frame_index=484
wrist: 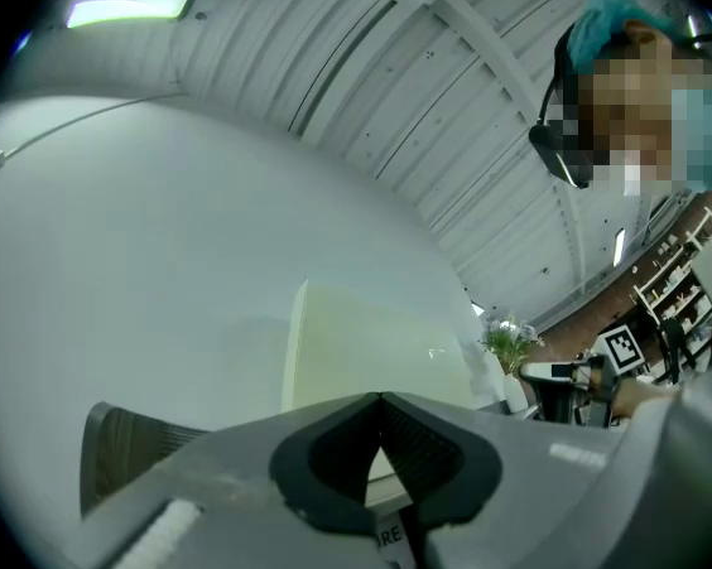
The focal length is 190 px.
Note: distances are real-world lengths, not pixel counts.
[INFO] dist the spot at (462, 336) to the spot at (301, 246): 593 mm.
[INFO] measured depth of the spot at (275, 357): 257 mm.
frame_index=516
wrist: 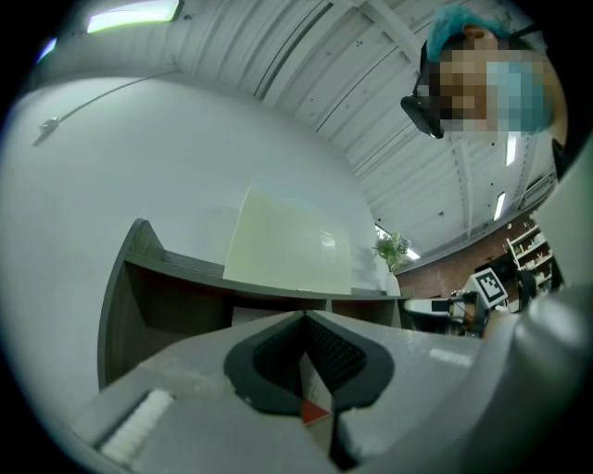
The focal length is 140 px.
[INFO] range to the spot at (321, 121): 1209 mm.
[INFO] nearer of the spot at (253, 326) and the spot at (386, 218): The spot at (253, 326).
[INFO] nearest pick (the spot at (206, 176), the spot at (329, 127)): The spot at (206, 176).
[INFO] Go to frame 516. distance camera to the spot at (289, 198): 520 mm.
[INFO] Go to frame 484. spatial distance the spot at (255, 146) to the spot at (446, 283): 1039 mm.
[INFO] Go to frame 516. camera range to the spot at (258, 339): 64 mm.
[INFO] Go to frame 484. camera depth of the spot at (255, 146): 681 mm.
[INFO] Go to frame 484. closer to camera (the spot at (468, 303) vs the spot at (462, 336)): The spot at (462, 336).
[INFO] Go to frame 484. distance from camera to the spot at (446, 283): 816 mm.
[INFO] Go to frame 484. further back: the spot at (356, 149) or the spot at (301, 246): The spot at (356, 149).
